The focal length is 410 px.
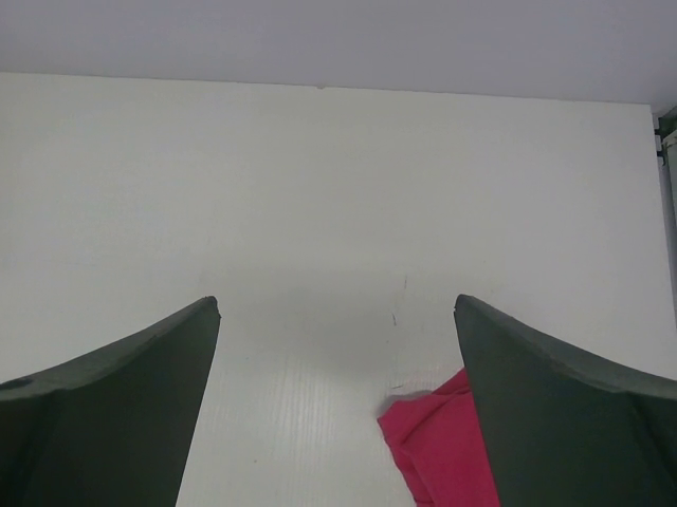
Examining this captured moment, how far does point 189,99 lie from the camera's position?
52.5cm

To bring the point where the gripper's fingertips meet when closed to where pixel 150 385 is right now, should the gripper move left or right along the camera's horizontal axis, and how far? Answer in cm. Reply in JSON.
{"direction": "left", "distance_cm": 4.3}

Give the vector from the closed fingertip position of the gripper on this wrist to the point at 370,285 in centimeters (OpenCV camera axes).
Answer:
(3.5, 1.1, 30.0)

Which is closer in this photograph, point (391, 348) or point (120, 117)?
point (391, 348)

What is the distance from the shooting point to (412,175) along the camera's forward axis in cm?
48.1

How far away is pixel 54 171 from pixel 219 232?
0.760ft

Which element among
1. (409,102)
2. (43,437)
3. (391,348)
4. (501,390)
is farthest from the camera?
(409,102)

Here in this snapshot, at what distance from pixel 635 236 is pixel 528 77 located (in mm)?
215

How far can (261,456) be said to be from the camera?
40.9 centimetres

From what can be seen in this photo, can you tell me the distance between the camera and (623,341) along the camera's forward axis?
42.0 cm

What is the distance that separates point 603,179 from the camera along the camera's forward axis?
0.468 m

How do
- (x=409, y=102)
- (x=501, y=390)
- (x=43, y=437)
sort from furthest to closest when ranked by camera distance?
(x=409, y=102) > (x=501, y=390) > (x=43, y=437)

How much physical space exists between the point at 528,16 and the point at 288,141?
0.932 ft

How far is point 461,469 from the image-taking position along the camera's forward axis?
1.200ft

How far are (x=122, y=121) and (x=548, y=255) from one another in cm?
53.8

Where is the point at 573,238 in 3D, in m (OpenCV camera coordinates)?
(0.258, -0.023, 0.452)

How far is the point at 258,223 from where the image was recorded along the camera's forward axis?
47.5 centimetres

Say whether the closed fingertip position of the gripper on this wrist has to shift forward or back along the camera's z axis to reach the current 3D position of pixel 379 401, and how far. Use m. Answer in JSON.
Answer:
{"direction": "forward", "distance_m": 0.268}

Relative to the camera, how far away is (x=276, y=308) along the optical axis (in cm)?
44.8

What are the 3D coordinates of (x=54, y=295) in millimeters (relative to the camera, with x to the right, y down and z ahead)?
(-324, 41, 464)

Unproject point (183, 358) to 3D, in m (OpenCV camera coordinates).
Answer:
(-0.044, 0.028, 0.117)

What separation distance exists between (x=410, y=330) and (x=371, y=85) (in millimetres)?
304

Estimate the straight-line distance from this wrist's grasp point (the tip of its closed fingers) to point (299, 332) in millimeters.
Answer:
299

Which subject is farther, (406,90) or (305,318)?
(406,90)

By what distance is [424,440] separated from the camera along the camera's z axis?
1.220 ft

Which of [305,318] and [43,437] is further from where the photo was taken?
[305,318]

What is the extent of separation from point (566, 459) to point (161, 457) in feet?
0.304
